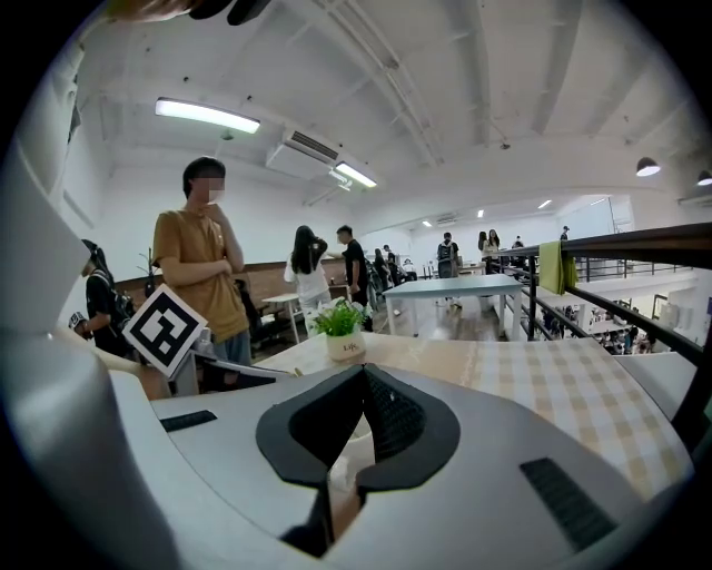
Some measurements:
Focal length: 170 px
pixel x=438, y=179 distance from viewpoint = 125 in
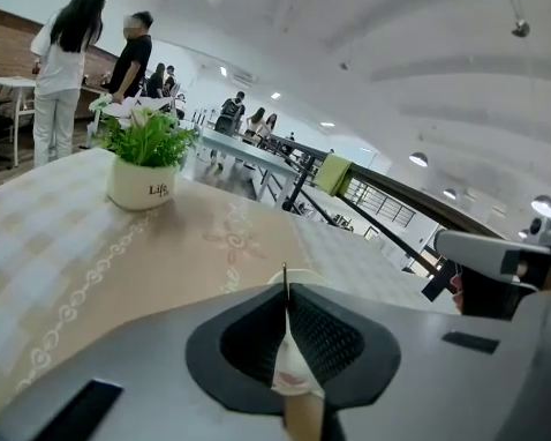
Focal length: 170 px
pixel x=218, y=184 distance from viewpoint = 90 in
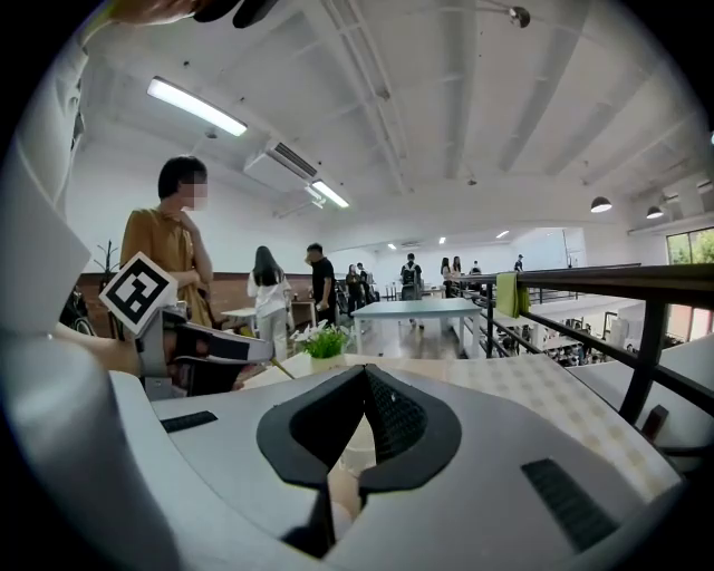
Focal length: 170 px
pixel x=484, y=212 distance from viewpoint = 124 in
